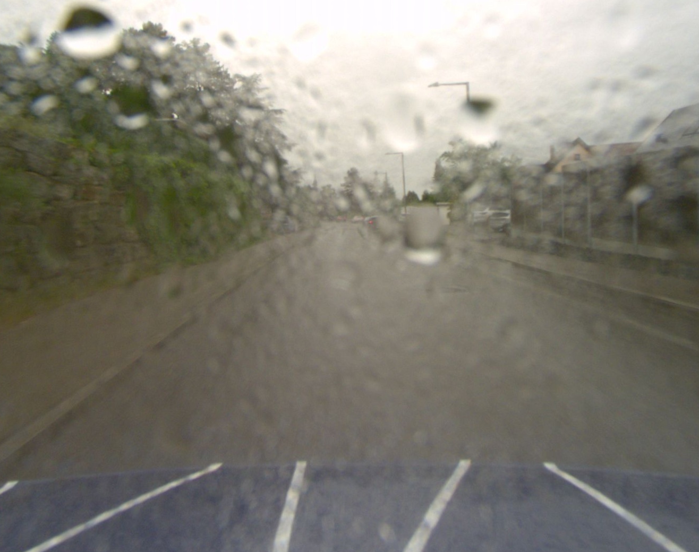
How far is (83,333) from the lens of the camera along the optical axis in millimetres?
6438

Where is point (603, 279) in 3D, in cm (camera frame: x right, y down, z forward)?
(540, 0, 1119)

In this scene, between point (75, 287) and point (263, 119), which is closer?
point (75, 287)

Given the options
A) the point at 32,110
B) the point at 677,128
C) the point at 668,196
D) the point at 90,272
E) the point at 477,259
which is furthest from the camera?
the point at 677,128

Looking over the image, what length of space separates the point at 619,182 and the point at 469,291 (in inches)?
303

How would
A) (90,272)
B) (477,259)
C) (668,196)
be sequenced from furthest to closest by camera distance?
(477,259)
(668,196)
(90,272)

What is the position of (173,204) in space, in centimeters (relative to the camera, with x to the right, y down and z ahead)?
(-558, -222, 1441)

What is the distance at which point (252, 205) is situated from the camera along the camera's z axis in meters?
28.9

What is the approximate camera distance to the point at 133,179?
39.9ft

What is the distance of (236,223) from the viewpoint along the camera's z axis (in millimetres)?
22524

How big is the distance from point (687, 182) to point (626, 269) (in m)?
2.45

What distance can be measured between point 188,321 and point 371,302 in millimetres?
3358

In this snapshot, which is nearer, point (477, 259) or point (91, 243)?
point (91, 243)

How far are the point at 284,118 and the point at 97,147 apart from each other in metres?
34.6

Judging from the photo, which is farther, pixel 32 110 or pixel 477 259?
pixel 477 259

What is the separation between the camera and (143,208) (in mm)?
12422

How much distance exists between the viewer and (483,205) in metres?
40.4

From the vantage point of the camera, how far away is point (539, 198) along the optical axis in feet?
70.1

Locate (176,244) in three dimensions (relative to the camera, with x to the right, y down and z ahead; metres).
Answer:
(-5.20, -0.94, 13.82)

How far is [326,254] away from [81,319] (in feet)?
42.1

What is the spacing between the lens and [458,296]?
379 inches

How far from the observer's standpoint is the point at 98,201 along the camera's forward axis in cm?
1031

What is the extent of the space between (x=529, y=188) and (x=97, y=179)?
1849 centimetres
